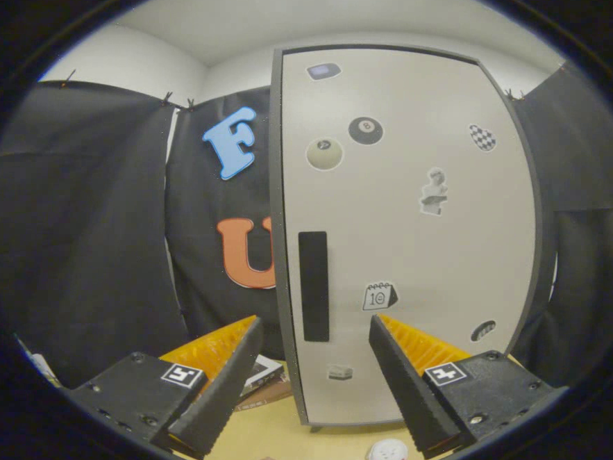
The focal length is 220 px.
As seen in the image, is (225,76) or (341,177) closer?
(341,177)

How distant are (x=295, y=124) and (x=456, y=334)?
415mm

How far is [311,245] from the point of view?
27.3cm

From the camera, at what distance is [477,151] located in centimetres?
22.2

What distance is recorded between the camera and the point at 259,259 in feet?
3.16

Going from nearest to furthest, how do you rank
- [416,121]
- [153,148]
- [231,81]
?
1. [416,121]
2. [153,148]
3. [231,81]

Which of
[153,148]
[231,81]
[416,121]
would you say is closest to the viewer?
[416,121]

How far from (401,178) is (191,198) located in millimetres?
1076

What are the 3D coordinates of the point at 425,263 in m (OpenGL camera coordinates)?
(0.146, -0.047, -0.244)

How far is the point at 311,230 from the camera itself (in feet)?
0.89

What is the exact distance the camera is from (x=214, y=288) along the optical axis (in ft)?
3.34

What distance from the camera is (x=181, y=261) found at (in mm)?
1036

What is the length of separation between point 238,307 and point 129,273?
564mm

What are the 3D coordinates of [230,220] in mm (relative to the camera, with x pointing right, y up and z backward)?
(-350, 50, -995)

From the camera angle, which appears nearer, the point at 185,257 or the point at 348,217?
the point at 348,217

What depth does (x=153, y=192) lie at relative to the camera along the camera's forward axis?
2.990 ft

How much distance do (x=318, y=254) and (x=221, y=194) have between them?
0.89 meters

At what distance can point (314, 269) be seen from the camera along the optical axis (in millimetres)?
272

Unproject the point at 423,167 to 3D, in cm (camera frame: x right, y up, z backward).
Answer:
(14.6, 9.0, -24.2)

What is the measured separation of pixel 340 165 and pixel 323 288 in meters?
0.18

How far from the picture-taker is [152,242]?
892 mm

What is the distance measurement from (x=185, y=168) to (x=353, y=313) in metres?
1.18
